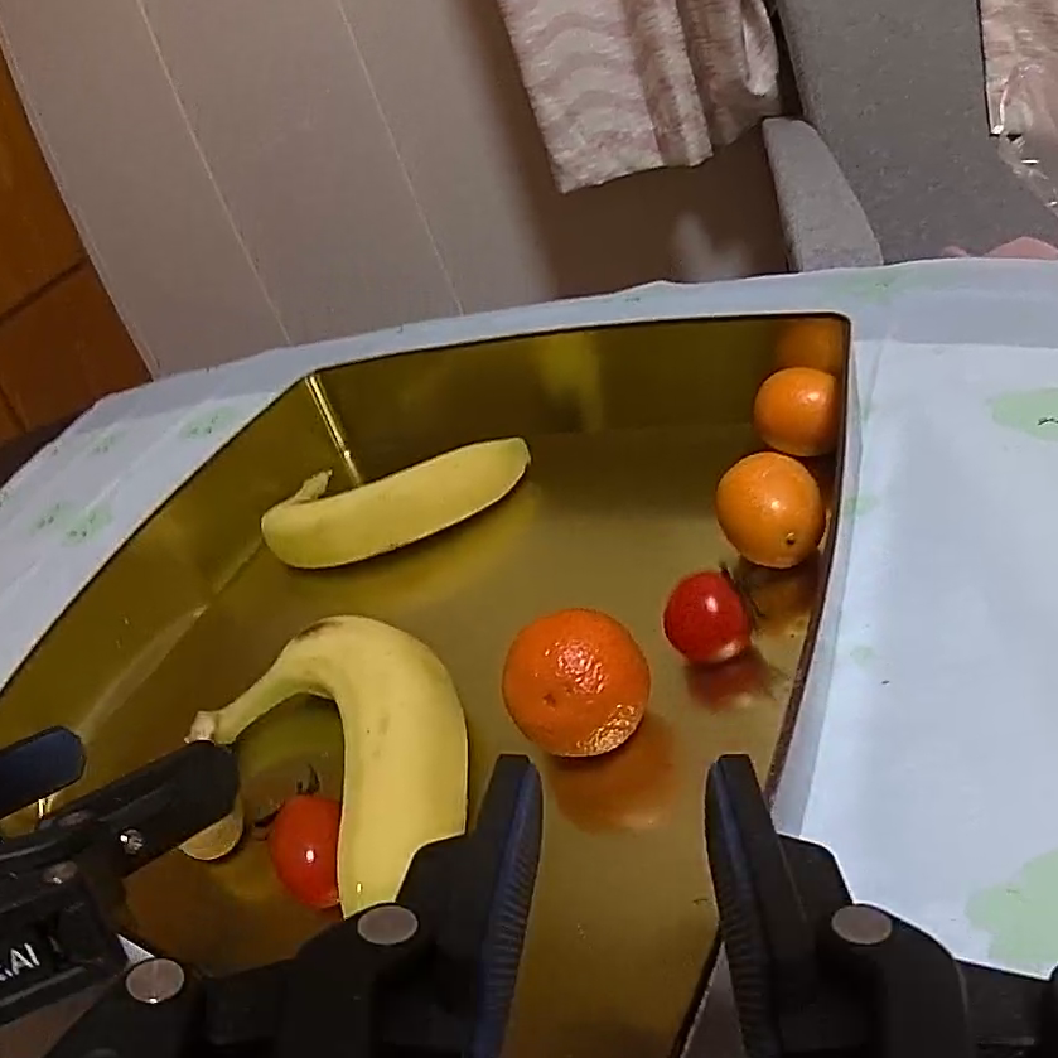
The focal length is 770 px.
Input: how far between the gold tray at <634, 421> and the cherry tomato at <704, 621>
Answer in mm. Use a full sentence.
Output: The direct distance between the gold tray at <634, 421> and the cherry tomato at <704, 621> works out to 145 mm.
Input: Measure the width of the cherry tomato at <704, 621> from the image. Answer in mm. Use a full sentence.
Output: Edge to edge, the cherry tomato at <704, 621> spans 25 mm.
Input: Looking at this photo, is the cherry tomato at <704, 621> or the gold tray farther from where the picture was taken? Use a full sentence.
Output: For the cherry tomato at <704, 621> versus the gold tray, the deeper object is the gold tray.
